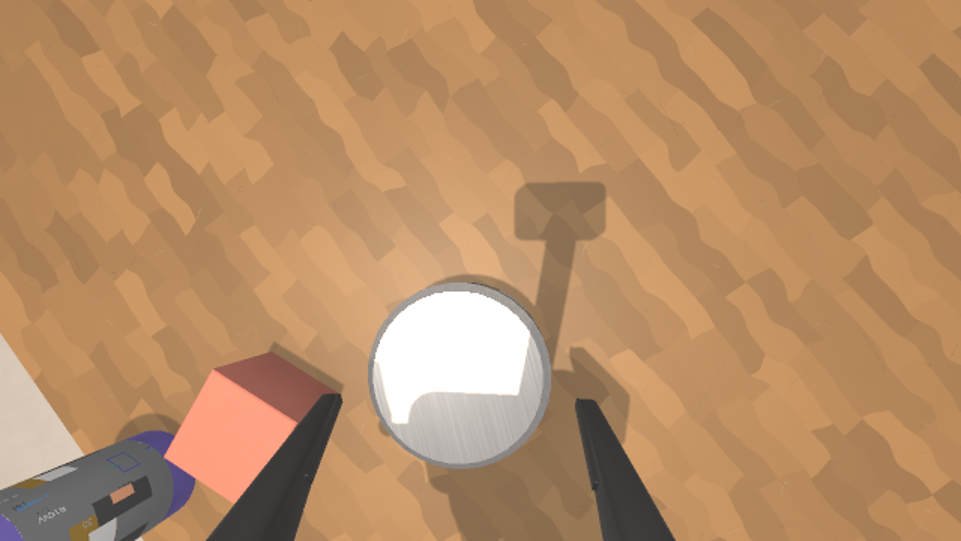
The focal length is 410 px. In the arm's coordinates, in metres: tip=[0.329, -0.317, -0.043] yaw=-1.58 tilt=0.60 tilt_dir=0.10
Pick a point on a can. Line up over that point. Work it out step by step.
Can: at (460, 374)
Going straight down, the gripper lands at: (468, 378)
Error right in the image ≈ -0.004 m
Error up in the image ≈ 0.002 m
Image right, in the arm's axes = (cos(yaw), sin(yaw)) = (cos(-1.58), sin(-1.58)) = (-0.009, -1.000)
Image up, in the arm's axes = (-sin(yaw), cos(yaw)) = (1.000, -0.009)
Move = error right × image right + error up × image up = -0.004 × (-0.009, -1.000) + 0.002 × (1.000, -0.009) = (0.002, 0.004) m
New position = tip + move = (0.329, -0.317) + (0.002, 0.004) = (0.331, -0.313) m
Distance to move = √(0.002² + 0.004²) = 0.004 m
Lined up already (within 0.02 m)? 0.004 < 0.02, so yes
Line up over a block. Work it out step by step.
Block: at (242, 421)
Going straight down, the gripper lands at: (468, 378)
Error right in the image ≈ -0.099 m
Error up in the image ≈ -0.020 m
Image right, in the arm's axes = (cos(yaw), sin(yaw)) = (cos(-1.58), sin(-1.58)) = (-0.009, -1.000)
Image up, in the arm's axes = (-sin(yaw), cos(yaw)) = (1.000, -0.009)
Move = error right × image right + error up × image up = -0.099 × (-0.009, -1.000) + (-0.020) × (1.000, -0.009) = (-0.019, 0.099) m
New position = tip + move = (0.329, -0.317) + (-0.019, 0.099) = (0.310, -0.218) m
Distance to move = √((-0.019)² + 0.099²) = 0.101 m
Lined up already (within 0.02 m)? 0.101 ≥ 0.02, so no
